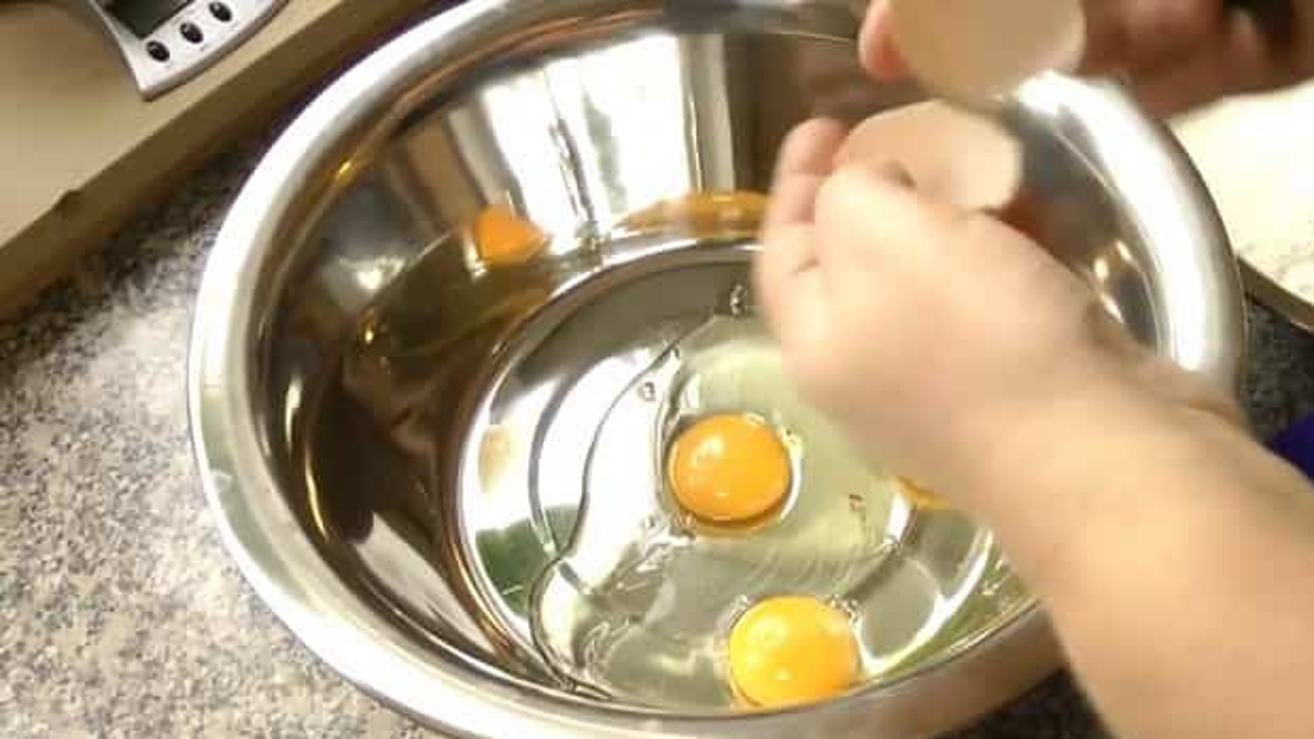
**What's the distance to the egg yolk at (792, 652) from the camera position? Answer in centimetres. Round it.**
69

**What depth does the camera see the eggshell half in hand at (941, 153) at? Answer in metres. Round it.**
0.63

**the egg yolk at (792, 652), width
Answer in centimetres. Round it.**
4

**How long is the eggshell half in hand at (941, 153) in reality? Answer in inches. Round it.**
2

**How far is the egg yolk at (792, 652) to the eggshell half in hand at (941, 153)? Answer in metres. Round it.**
0.16

